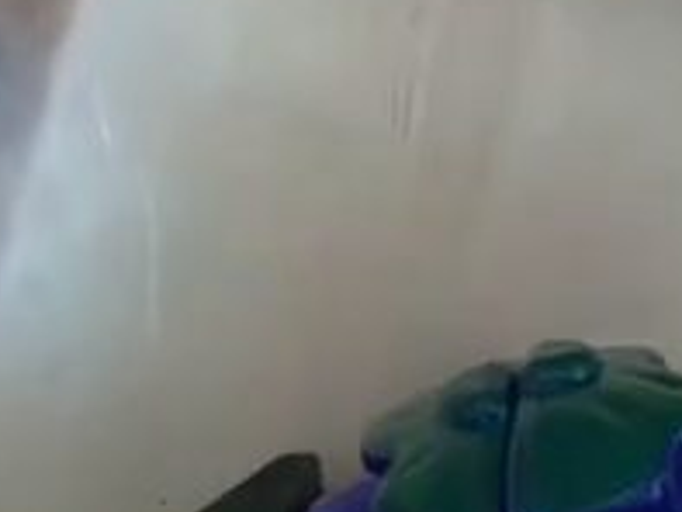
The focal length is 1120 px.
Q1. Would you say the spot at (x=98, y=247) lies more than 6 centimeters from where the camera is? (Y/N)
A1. Y

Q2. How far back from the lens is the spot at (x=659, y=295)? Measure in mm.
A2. 115 millimeters

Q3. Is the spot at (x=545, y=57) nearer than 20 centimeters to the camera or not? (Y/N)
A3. Y

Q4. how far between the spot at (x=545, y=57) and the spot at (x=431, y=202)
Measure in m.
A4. 0.019 meters

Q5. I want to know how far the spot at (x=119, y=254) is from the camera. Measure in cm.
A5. 11.2 centimeters

